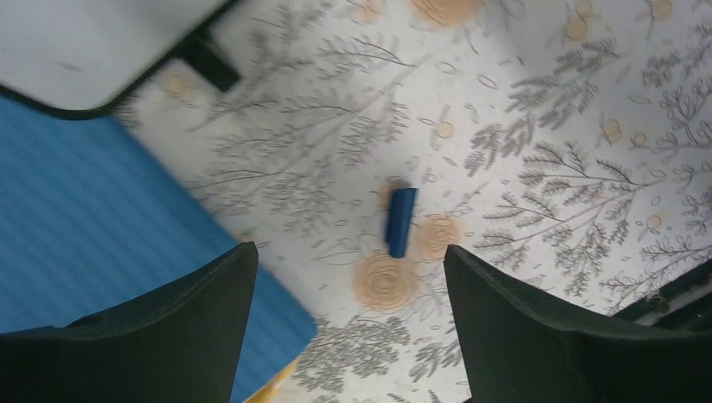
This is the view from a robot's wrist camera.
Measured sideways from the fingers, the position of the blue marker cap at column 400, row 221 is 3 centimeters right.
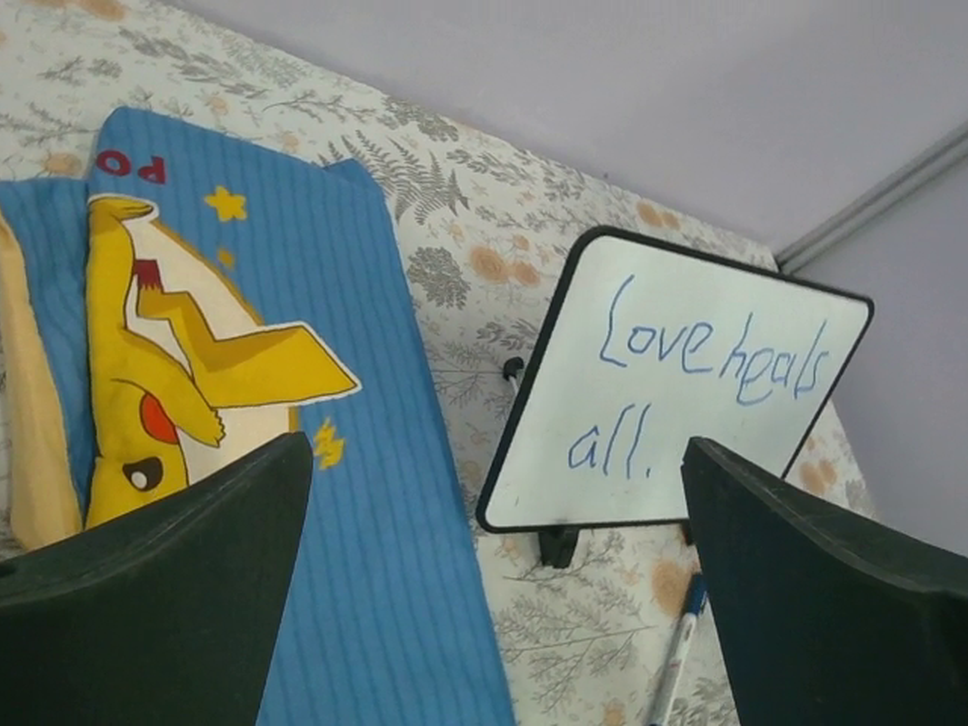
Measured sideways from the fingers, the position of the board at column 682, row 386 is 12 centimeters right.
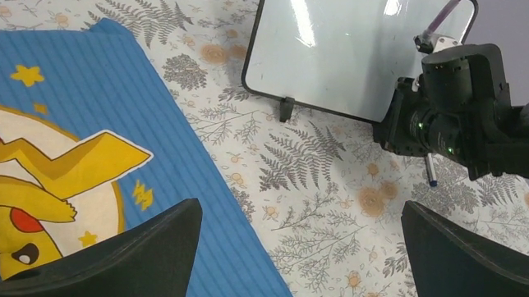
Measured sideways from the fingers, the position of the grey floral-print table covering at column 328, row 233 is 3 centimeters right.
